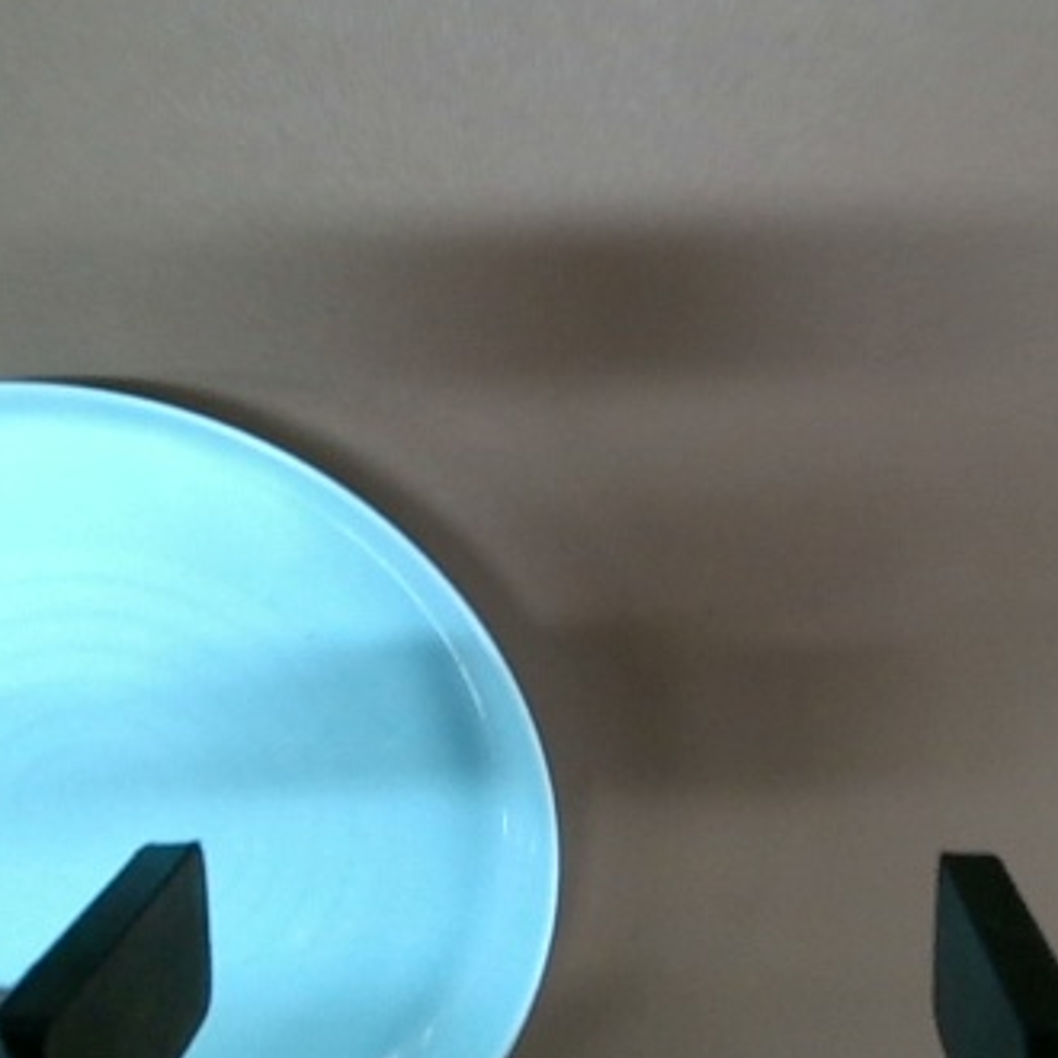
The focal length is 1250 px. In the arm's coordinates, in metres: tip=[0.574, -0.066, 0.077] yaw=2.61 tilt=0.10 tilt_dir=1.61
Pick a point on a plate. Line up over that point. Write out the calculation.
Plate: pixel (52, 748)
Spot straight below the gripper: (582, 650)
Error right in the image ≈ -0.104 m
Error up in the image ≈ -0.017 m
Image right, in the arm's axes = (cos(yaw), sin(yaw)) = (cos(2.61), sin(2.61)) = (-0.862, 0.507)
Image up, in the arm's axes = (-sin(yaw), cos(yaw)) = (-0.507, -0.862)
Move = error right × image right + error up × image up = -0.104 × (-0.862, 0.507) + (-0.017) × (-0.507, -0.862) = (0.098, -0.038) m
New position = tip + move = (0.574, -0.066) + (0.098, -0.038) = (0.672, -0.104) m
Distance to move = √(0.098² + (-0.038)²) = 0.105 m
Lined up before the move (within 0.02 m)? 0.105 ≥ 0.02, so no
